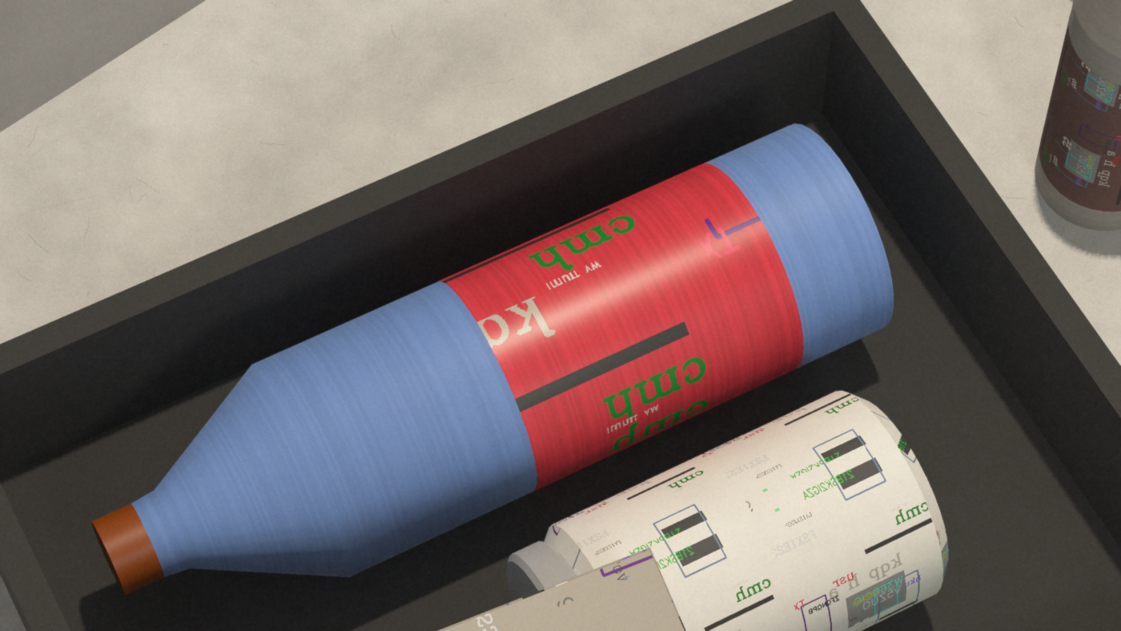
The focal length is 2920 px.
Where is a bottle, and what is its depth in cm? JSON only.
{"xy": [520, 371], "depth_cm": 107.3}
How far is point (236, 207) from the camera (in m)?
1.213
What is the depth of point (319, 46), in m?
1.254
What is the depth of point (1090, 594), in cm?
111.5
